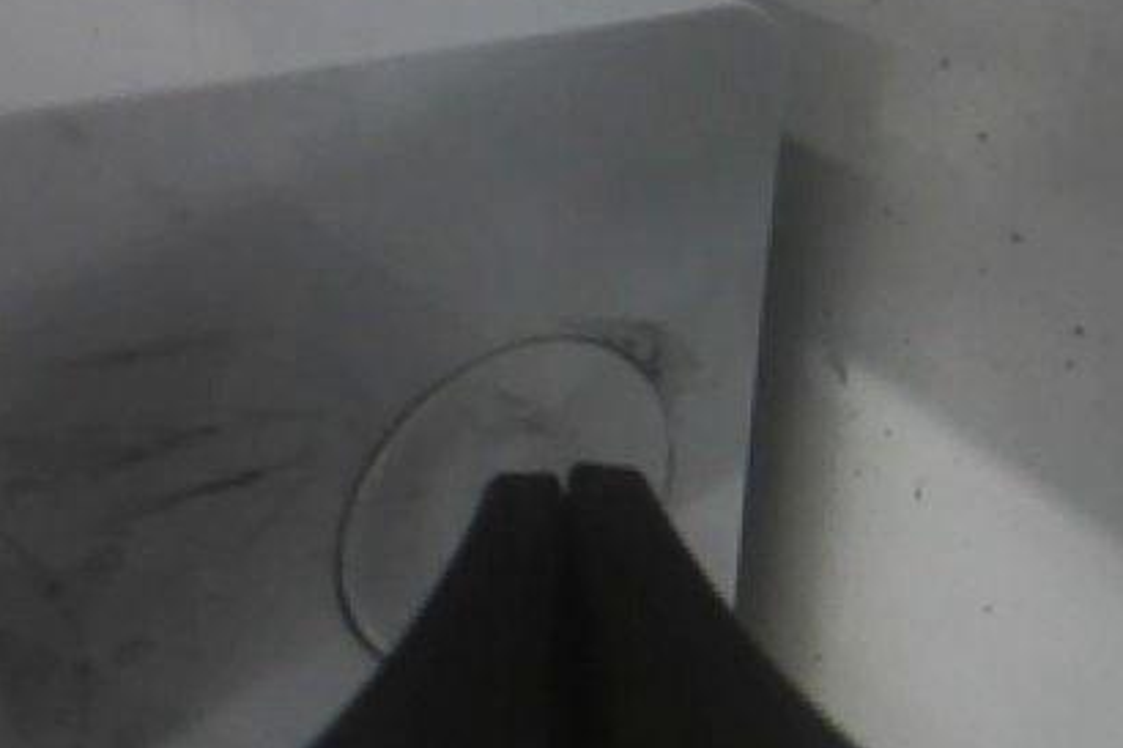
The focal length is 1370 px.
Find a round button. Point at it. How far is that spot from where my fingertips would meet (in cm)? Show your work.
Where the fingertips would meet: at (560, 572), depth ~ 12.0 cm
Round button: at (436, 502), depth ~ 12.1 cm
Ahead = object depth - fingertip depth = 12.1 - 12.0 = 0.1 cm
Right of the fingertips ~ -1.1 cm
Down from the fingertips ~ -0.6 cm
Distance = sqrt(ahead**2 + right**2 + down**2) = sqrt(0.1**2 + (-1.1)**2 + (-0.6)**2) = 1.3 cm
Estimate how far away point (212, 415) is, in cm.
10.6
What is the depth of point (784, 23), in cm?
15.1
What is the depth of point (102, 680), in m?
0.11
